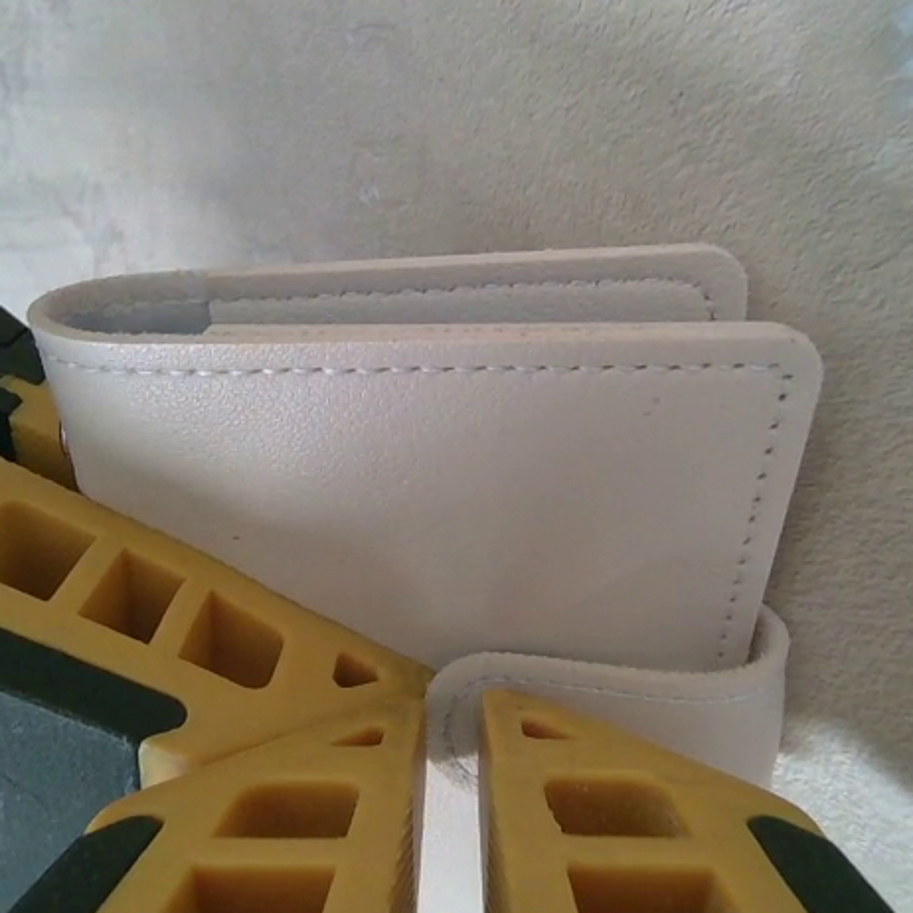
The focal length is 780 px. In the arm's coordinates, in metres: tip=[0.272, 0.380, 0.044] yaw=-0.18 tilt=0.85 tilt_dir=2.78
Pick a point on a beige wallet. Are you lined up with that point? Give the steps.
Beige wallet: at (415, 493)
Spot straight below the gripper: (455, 728)
Offset right in the picture ≈ -0.001 m
Offset up in the picture ≈ 0.031 m
Picture right, in the arm's axes = (cos(yaw), sin(yaw)) = (cos(-0.18), sin(-0.18)) = (0.984, -0.179)
Picture up, in the arm's axes = (-sin(yaw), cos(yaw)) = (0.179, 0.984)
Move = offset right × picture right + offset up × picture up = -0.001 × (0.984, -0.179) + 0.031 × (0.179, 0.984) = (0.005, 0.031) m
New position = tip + move = (0.272, 0.380) + (0.005, 0.031) = (0.277, 0.411) m
Distance to move = √(0.005² + 0.031²) = 0.031 m
Lined up (within 0.02 m)? 0.031 ≥ 0.02, so no
